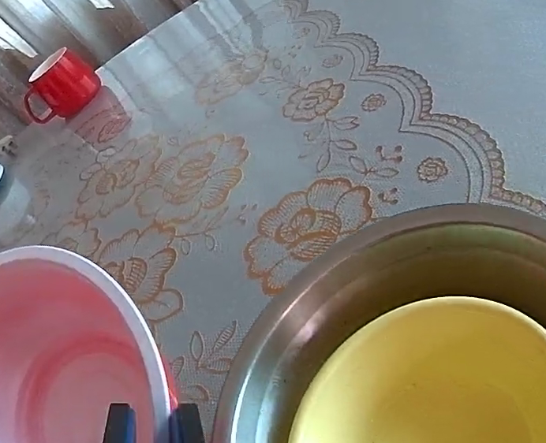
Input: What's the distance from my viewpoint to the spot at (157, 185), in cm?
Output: 43.5 cm.
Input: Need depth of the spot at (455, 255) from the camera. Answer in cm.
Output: 20.0 cm.
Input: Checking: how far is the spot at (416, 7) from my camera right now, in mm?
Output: 432 mm.
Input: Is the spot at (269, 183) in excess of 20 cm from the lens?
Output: Yes.
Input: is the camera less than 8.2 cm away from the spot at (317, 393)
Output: No.
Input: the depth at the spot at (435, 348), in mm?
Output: 189 mm.
